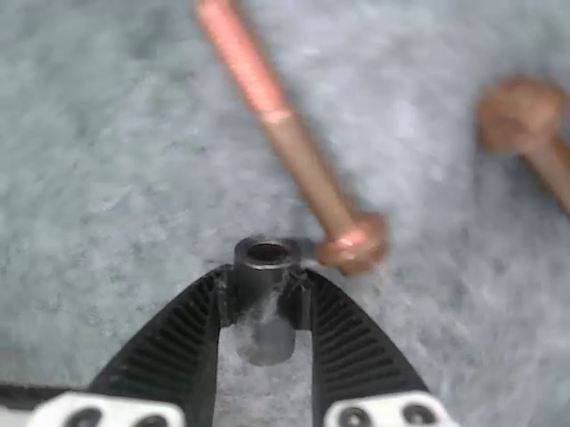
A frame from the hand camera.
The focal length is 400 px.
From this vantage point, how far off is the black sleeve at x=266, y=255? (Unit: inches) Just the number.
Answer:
4.7
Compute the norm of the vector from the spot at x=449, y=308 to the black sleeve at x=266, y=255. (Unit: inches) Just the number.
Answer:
2.5
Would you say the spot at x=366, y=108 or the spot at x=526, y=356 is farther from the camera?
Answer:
spot at x=526, y=356
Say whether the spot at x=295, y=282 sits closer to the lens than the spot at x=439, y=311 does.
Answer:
Yep.
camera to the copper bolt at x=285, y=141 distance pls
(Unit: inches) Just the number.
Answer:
4.1
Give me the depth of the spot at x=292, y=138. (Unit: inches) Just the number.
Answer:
4.1
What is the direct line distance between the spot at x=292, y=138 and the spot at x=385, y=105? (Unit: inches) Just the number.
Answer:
1.0
